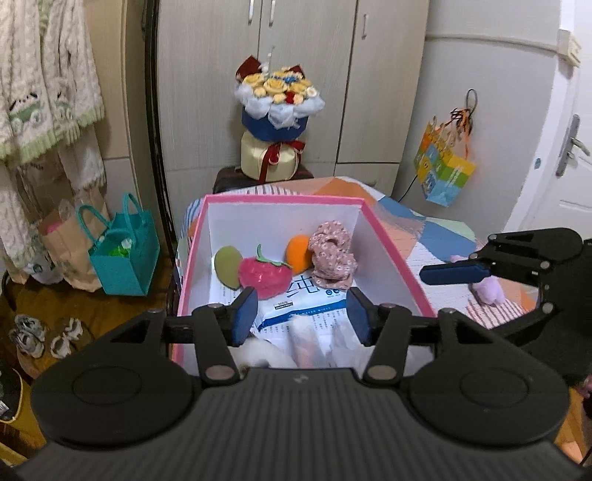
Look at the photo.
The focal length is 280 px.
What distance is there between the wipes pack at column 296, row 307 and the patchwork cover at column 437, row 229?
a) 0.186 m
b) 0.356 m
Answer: b
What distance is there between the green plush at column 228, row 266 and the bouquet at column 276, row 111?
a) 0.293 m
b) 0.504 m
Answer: b
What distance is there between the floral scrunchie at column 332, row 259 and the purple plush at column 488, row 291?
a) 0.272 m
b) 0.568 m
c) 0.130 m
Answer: a
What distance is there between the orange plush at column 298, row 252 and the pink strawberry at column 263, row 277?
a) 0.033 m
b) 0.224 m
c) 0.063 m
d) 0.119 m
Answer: c
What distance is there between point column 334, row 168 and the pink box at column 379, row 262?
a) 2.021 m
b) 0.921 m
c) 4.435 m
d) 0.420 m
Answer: b
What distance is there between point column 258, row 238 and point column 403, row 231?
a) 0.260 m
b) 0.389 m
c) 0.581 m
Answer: a
